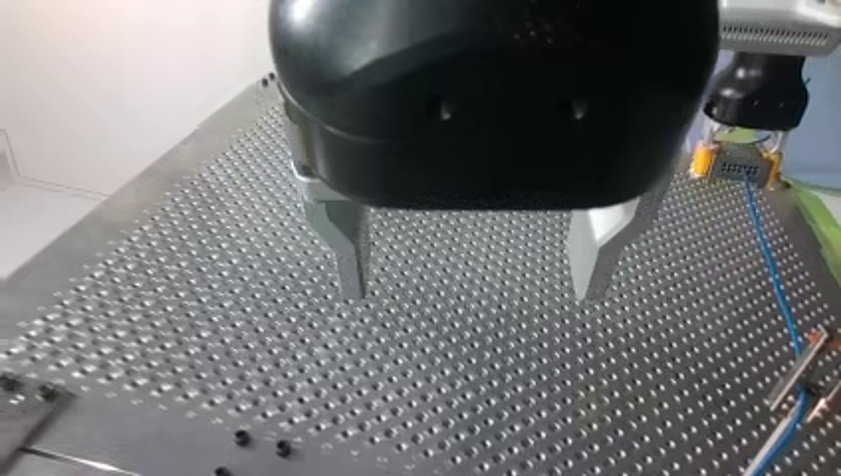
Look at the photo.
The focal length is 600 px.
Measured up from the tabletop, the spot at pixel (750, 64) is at 249 millimetres.
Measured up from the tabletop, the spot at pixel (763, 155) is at 180 millimetres.
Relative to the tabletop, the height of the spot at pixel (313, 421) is 0 millimetres.
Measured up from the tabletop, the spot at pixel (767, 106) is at 223 millimetres.
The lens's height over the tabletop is 361 millimetres.
